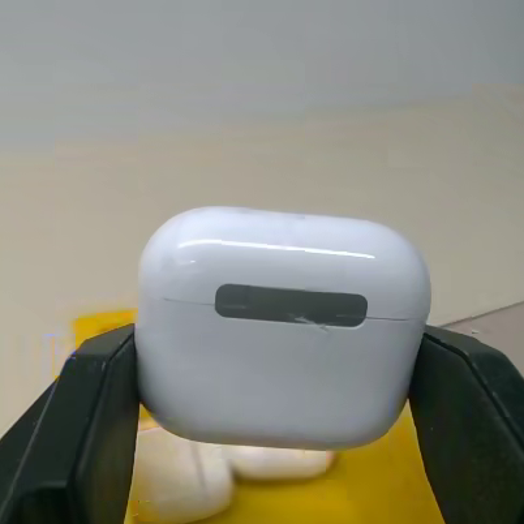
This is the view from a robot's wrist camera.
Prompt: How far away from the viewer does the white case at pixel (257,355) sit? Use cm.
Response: 8.4 cm

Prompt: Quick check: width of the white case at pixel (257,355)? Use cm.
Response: 4.8 cm

